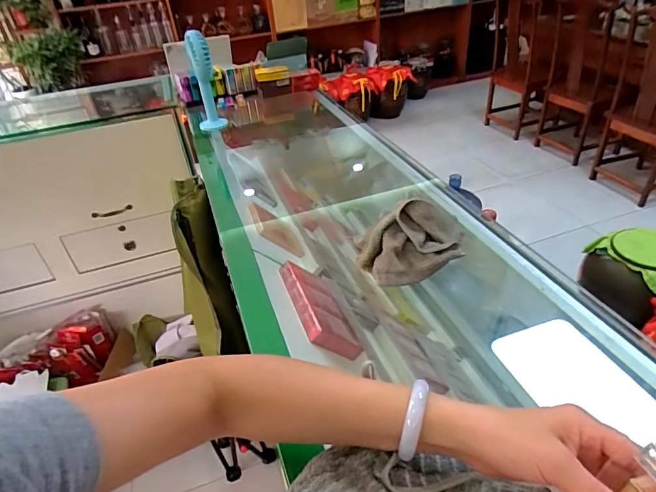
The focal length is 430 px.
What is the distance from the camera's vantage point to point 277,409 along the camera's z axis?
0.35 meters

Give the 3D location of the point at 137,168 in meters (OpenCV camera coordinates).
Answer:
(-0.546, -0.221, 1.228)

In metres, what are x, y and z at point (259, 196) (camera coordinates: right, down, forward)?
(-0.150, -0.110, 0.946)

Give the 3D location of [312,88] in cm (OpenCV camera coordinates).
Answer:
(-4.6, -45.0, 122.5)

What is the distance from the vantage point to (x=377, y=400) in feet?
1.09

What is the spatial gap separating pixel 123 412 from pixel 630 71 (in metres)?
2.82

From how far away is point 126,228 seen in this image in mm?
1296

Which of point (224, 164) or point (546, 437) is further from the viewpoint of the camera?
point (224, 164)

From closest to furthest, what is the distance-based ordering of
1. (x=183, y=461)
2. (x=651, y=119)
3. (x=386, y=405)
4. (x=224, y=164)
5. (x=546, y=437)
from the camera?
1. (x=546, y=437)
2. (x=386, y=405)
3. (x=224, y=164)
4. (x=183, y=461)
5. (x=651, y=119)

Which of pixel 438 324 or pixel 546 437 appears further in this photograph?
pixel 438 324

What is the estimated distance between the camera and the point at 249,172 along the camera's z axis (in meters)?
1.05

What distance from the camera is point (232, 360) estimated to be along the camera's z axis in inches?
14.57

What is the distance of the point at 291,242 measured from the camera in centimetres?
80.4

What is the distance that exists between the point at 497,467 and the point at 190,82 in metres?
1.11

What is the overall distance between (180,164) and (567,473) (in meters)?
1.21

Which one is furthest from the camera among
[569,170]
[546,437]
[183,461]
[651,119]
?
[569,170]

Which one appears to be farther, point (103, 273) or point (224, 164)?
point (103, 273)

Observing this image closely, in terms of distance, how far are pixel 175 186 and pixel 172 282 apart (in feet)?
1.93

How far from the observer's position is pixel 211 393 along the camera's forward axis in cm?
34.6

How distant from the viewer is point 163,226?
130.4cm

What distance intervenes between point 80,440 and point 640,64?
2.85 metres

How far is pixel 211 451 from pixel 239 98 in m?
1.07

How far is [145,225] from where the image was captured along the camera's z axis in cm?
129.9
